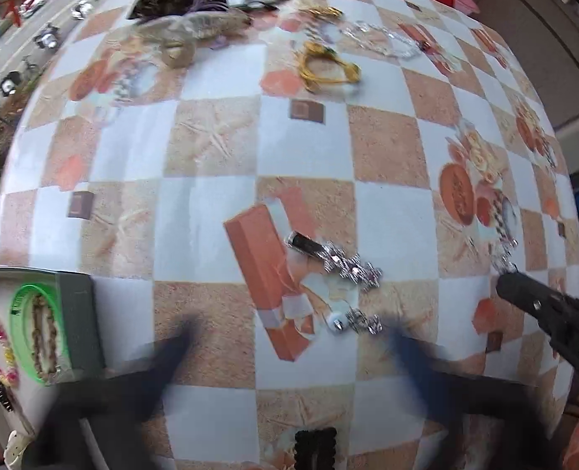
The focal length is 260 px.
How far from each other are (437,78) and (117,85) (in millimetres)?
309

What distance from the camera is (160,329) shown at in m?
0.137

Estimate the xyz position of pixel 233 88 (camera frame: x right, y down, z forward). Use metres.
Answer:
(-0.042, -0.112, 0.170)

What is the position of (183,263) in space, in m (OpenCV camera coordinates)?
(-0.064, 0.017, 0.146)

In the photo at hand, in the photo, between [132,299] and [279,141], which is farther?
[279,141]

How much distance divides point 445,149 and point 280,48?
0.167 meters

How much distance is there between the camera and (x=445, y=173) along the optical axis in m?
0.178

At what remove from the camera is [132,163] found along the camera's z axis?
5.96 inches

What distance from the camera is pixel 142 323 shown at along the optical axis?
0.135 meters

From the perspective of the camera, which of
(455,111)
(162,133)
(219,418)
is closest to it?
(219,418)

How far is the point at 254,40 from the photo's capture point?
7.17 inches

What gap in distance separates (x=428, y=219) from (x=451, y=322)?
0.080m

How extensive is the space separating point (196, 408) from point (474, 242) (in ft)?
0.784

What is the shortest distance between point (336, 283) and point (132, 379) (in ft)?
0.404

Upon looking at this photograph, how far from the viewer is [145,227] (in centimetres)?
14.6

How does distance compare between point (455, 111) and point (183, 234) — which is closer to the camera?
point (183, 234)

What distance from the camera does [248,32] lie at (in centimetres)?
18.4

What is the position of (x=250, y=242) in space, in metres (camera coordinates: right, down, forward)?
(-0.023, 0.005, 0.152)

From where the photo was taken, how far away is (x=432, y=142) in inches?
7.17

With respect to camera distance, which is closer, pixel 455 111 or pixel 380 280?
pixel 380 280

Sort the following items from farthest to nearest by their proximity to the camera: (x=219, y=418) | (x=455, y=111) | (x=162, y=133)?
1. (x=455, y=111)
2. (x=162, y=133)
3. (x=219, y=418)

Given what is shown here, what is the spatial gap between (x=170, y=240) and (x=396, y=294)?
149 mm

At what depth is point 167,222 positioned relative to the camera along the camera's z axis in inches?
5.84
